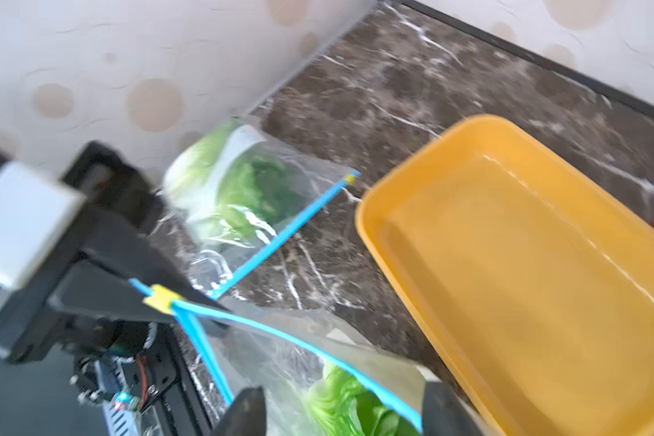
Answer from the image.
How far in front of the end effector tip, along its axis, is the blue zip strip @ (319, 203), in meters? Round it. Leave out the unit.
0.40
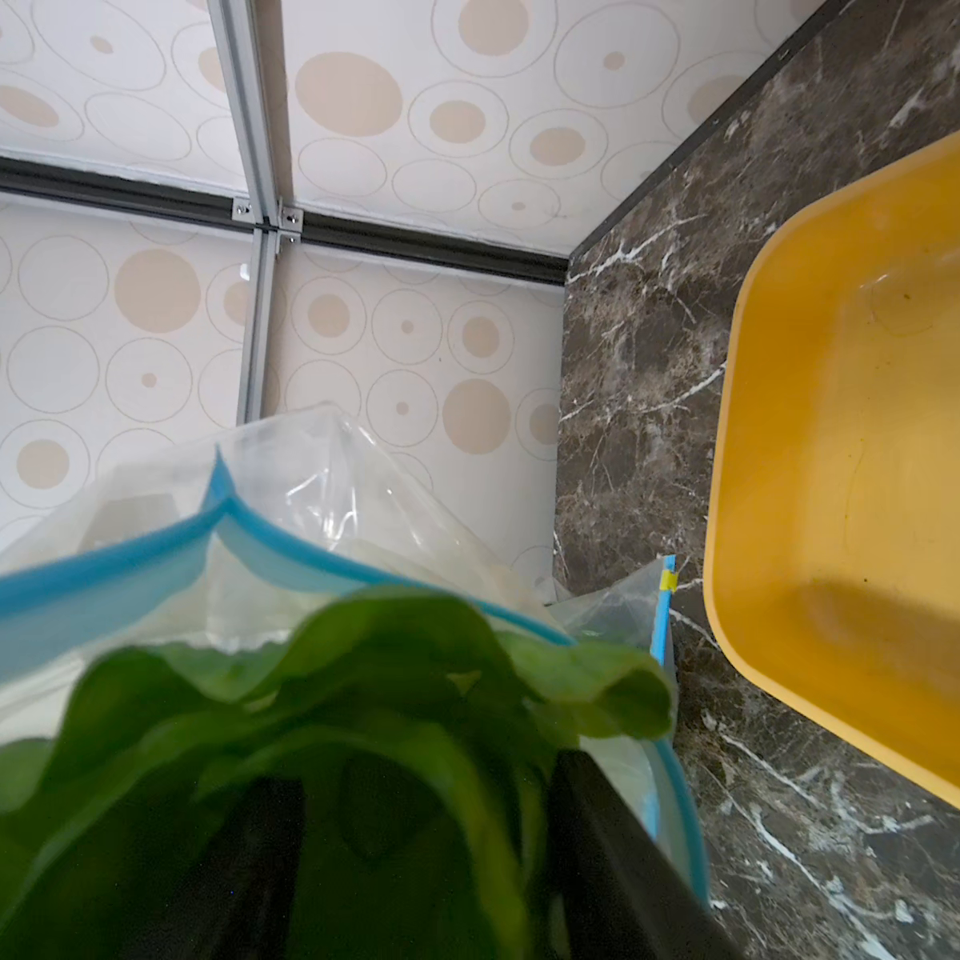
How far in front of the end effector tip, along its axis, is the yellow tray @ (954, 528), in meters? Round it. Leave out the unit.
0.17
